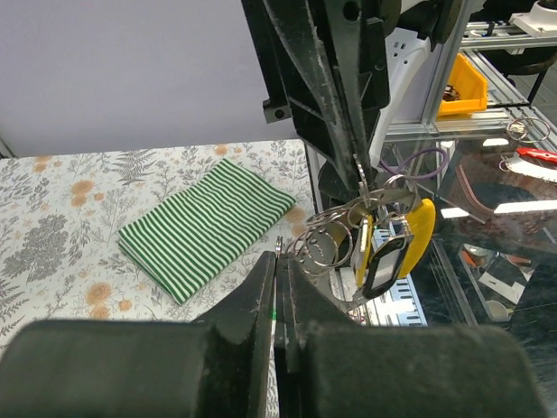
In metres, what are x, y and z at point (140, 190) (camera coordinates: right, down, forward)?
(-0.284, -0.039, 0.724)

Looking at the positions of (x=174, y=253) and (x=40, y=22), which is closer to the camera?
(x=174, y=253)

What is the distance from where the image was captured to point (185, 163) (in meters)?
0.778

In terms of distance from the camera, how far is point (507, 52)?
1.205 meters

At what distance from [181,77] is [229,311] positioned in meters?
0.767

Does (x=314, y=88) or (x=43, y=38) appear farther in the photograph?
(x=43, y=38)

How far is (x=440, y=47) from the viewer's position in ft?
2.379

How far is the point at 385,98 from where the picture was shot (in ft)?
0.698

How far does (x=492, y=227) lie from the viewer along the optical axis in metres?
0.621

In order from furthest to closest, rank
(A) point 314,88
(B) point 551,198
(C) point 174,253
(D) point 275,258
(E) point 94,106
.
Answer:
1. (E) point 94,106
2. (B) point 551,198
3. (C) point 174,253
4. (A) point 314,88
5. (D) point 275,258

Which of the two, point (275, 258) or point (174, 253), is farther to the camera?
point (174, 253)

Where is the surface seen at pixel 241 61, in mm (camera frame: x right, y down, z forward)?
(-78, -309, 741)

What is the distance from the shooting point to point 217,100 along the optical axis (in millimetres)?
799

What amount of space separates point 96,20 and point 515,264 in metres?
0.868

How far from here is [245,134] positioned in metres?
0.865

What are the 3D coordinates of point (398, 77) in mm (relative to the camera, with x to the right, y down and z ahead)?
(172, -189, 503)

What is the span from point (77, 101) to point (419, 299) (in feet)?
2.632

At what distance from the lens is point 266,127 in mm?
854

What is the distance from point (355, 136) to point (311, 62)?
42 mm

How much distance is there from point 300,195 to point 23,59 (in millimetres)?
620

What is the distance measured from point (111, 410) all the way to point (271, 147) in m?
0.792

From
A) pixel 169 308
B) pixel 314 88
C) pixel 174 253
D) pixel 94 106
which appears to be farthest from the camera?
pixel 94 106

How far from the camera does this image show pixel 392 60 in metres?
0.502
